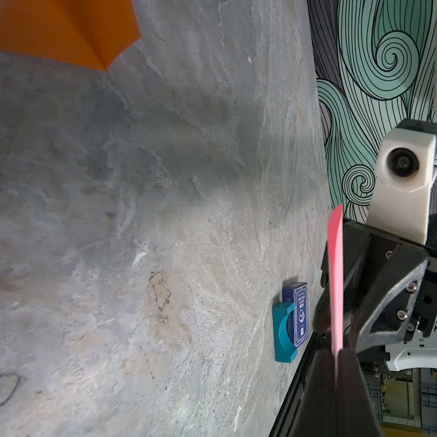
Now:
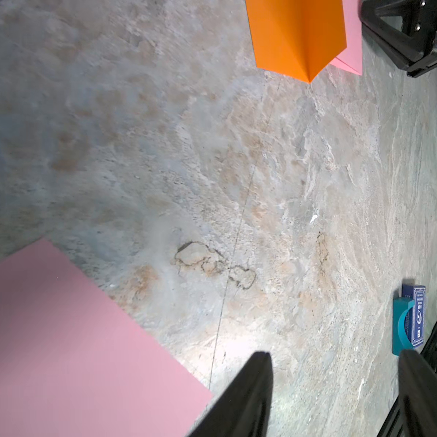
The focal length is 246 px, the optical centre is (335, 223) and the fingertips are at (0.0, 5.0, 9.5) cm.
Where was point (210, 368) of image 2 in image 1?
out of view
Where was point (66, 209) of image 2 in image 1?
out of view
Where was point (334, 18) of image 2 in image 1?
out of view
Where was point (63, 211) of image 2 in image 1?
out of view
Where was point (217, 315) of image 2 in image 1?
out of view
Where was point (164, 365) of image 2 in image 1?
out of view
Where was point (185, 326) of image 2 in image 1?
out of view
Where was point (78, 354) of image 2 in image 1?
out of view
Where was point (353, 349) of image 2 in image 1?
[223, 383]
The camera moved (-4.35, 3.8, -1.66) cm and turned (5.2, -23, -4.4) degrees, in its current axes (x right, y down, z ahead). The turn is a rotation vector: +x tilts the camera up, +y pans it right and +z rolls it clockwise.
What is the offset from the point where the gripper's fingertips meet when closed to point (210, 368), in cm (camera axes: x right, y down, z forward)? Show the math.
In image 1: out of view, so can't triangulate
Depth by eye ≈ 15.7 cm
Right of the camera ≈ -8.0 cm
Down from the camera ≈ 8.7 cm
From the fingertips = (right, down, depth) - fingertips = (-8.0, 8.7, 15.7) - (0.0, 5.0, 9.5) = (-8.0, 3.7, 6.2) cm
Between the fingers? no
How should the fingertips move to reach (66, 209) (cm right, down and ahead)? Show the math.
In image 1: out of view, so can't triangulate
Depth by eye ≈ 10.9 cm
Right of the camera = (x - centre x) · depth / focal length = (66 - 335) · 10.9 / 246 = -11.9 cm
Down from the camera = (y - centre y) · depth / focal length = (209 - 223) · 10.9 / 246 = -0.6 cm
From the fingertips = (right, down, depth) - fingertips = (-11.9, -0.6, 10.9) - (0.0, 5.0, 9.5) = (-11.9, -5.6, 1.4) cm
Between the fingers? no
